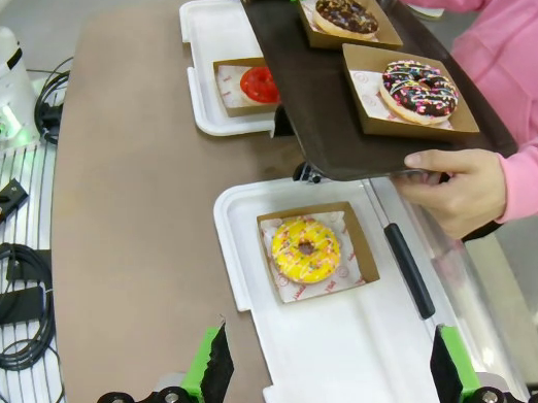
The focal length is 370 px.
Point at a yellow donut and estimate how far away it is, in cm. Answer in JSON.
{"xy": [305, 246], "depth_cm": 49.9}
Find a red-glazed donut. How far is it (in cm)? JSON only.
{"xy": [257, 84], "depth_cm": 62.7}
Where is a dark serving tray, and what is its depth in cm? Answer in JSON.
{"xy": [314, 87], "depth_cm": 39.6}
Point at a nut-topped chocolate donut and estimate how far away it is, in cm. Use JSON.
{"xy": [341, 17], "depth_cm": 43.3}
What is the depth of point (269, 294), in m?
0.48
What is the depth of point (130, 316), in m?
0.43
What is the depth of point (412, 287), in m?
0.33
